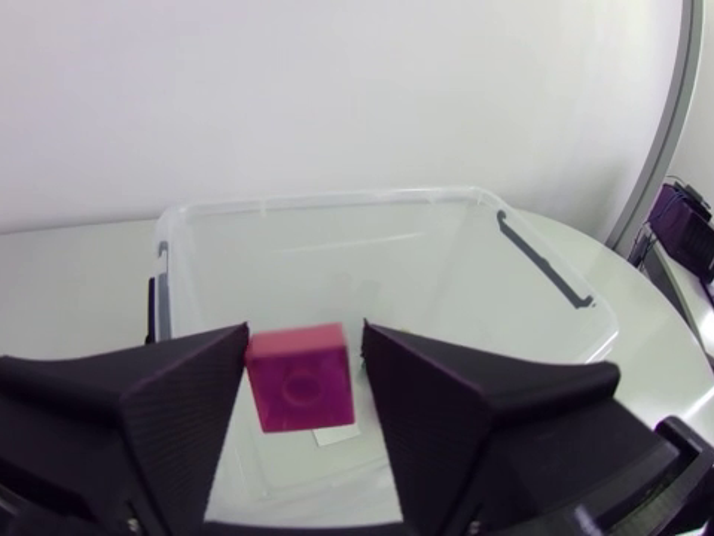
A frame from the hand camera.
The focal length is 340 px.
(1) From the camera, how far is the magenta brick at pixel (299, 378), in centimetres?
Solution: Depth: 9.3 cm.
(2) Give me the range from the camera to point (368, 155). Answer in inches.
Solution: Around 20.9 in.
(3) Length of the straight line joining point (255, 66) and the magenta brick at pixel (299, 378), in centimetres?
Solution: Around 41.7 cm, point to point.
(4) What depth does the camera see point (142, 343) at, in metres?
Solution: 0.291 m from the camera.
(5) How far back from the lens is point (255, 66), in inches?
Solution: 14.4 in or so.
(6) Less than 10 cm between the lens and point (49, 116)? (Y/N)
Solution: N
